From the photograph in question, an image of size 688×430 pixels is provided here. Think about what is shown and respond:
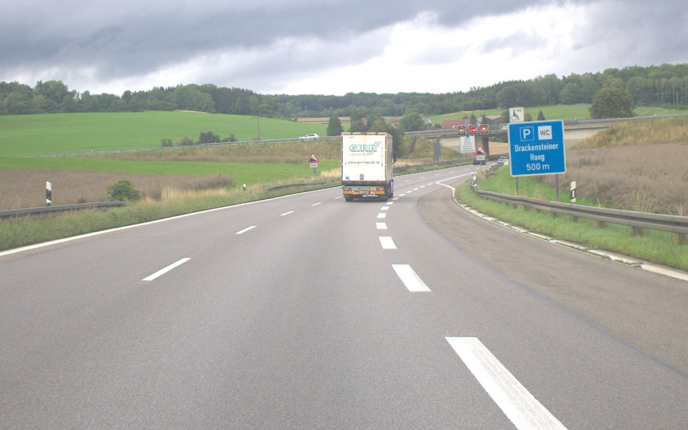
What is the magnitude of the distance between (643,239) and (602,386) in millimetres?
19243

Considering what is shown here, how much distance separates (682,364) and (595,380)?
4.66ft

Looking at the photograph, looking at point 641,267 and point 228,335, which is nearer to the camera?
point 228,335

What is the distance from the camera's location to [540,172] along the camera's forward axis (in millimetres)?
66113

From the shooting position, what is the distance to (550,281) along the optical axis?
70.9ft

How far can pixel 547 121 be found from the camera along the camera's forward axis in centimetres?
6594

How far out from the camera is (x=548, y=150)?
216ft

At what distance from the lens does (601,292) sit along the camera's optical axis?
19.5 m

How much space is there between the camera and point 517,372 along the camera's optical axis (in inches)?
455

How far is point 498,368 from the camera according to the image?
11.9m

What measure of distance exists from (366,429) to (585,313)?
8.13 meters

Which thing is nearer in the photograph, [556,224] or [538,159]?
[556,224]

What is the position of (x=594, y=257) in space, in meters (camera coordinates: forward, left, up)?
(27.55, -4.69, -0.79)

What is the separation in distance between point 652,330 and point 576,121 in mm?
52250

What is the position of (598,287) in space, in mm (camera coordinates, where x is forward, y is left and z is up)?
(20251, -3500, -989)

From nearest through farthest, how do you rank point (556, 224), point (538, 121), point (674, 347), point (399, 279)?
point (674, 347) < point (399, 279) < point (556, 224) < point (538, 121)

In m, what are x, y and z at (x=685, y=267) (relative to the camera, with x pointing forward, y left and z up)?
(23.90, -5.54, -0.85)

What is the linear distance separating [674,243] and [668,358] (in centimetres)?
1511

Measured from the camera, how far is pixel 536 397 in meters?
10.3

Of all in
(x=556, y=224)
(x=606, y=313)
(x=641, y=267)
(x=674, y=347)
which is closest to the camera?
(x=674, y=347)

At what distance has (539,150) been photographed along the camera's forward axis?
2597 inches

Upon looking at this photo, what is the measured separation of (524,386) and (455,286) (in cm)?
965

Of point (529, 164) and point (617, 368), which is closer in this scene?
point (617, 368)
